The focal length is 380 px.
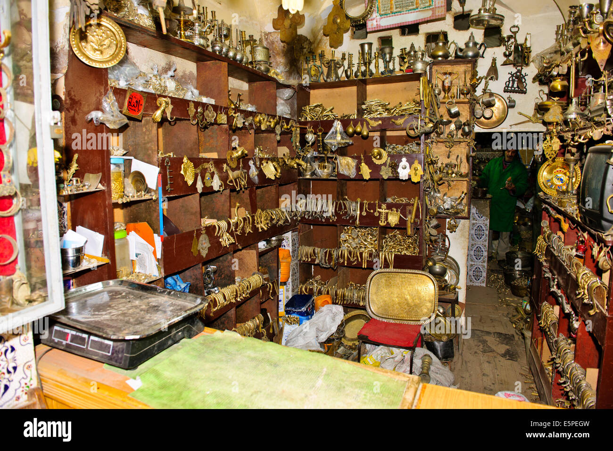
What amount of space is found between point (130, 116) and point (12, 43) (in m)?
1.43

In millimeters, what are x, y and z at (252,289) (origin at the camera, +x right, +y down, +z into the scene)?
(-638, 762, 4512)

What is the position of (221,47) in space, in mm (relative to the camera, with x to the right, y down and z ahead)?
(-868, -1820, 3881)

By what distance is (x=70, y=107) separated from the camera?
8.27 ft

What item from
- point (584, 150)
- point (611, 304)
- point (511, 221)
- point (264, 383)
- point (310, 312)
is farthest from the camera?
point (511, 221)

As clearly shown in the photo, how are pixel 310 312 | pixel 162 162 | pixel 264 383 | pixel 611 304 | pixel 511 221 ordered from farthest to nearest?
pixel 511 221 → pixel 310 312 → pixel 162 162 → pixel 611 304 → pixel 264 383

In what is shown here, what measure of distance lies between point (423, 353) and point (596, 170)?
8.75 feet

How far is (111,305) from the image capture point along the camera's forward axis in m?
2.07

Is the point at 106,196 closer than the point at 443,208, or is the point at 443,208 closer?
the point at 106,196

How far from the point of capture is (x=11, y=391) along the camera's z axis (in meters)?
1.62

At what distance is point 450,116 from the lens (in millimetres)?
5656

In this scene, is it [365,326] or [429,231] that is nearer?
[365,326]

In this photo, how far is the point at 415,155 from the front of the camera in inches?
194

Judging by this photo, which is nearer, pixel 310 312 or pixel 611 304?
pixel 611 304

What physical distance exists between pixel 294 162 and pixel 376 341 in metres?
2.81

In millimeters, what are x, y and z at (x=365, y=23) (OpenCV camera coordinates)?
(921, -3162, 5938)

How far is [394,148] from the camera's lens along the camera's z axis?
5.31m

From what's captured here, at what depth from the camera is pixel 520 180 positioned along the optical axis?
7.95 m

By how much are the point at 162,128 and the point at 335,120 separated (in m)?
2.60

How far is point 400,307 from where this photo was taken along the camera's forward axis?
4121mm

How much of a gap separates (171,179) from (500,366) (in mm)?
4640
